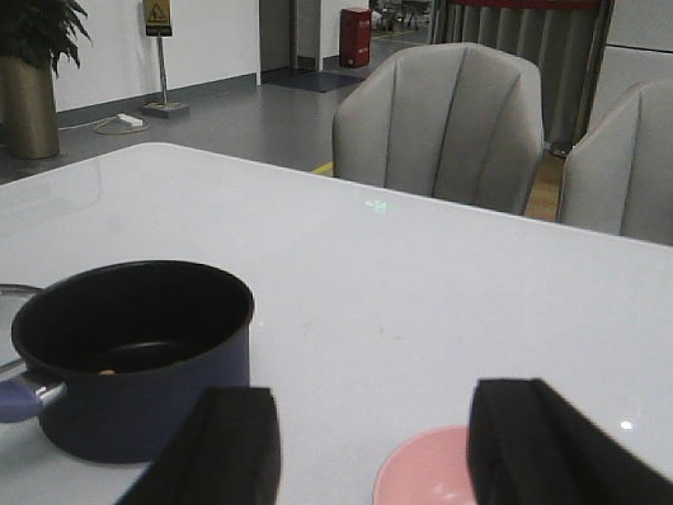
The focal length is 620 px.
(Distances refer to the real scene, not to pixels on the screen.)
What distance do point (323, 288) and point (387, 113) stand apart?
827mm

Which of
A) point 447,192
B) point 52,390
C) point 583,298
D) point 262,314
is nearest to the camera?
point 52,390

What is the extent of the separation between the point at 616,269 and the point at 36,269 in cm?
68.5

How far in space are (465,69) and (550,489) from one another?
1.412m

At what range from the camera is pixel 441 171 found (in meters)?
1.444

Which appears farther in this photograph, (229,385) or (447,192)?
(447,192)

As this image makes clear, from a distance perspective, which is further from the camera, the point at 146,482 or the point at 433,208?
the point at 433,208

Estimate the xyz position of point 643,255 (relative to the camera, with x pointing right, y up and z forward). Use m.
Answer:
(0.396, -0.004, 0.798)

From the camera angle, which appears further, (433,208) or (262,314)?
(433,208)

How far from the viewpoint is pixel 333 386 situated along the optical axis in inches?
21.15

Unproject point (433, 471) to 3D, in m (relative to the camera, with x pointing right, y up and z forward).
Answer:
(0.067, -0.150, 0.427)

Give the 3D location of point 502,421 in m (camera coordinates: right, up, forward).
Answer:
(0.026, -0.026, 0.096)

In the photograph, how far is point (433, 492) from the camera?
41.9 centimetres

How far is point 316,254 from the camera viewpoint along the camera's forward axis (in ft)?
2.551

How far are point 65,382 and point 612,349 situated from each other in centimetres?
48.3

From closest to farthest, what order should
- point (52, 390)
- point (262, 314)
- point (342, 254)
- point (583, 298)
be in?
point (52, 390)
point (262, 314)
point (583, 298)
point (342, 254)

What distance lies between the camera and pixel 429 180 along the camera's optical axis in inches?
57.39

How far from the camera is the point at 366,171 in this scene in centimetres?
145.3

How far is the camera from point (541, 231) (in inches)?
33.95

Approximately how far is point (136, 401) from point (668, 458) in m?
0.393

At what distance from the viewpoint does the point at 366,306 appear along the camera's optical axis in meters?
0.664

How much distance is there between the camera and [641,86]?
1.204m

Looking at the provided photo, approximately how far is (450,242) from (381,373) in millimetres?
309
